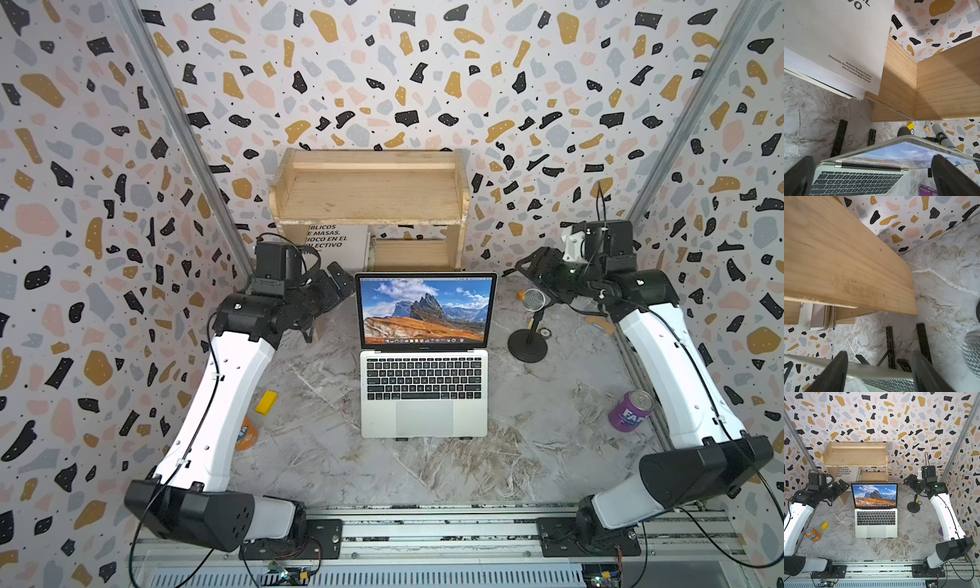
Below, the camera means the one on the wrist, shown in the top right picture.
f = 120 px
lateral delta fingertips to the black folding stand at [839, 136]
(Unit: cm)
11.9 cm left
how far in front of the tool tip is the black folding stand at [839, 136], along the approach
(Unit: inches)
roughly 9.6 in
